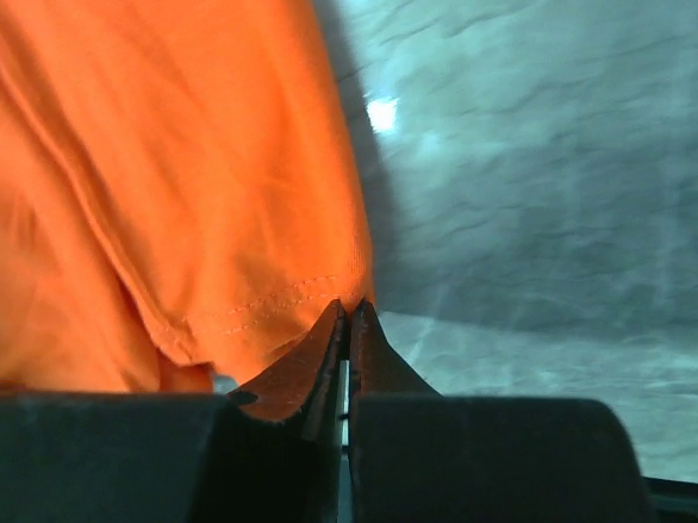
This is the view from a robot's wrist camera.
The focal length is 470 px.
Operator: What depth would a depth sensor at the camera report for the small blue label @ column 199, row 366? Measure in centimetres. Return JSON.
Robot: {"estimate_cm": null}
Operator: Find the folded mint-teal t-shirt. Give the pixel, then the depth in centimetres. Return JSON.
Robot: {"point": null, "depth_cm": null}
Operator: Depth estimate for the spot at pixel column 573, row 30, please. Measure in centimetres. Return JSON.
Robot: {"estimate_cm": 9.8}
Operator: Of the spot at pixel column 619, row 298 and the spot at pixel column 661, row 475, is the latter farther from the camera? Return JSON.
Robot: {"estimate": true}
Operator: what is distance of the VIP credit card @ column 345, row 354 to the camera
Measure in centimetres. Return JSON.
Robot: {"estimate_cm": null}
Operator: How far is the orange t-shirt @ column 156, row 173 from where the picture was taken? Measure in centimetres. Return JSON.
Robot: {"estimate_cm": 14.9}
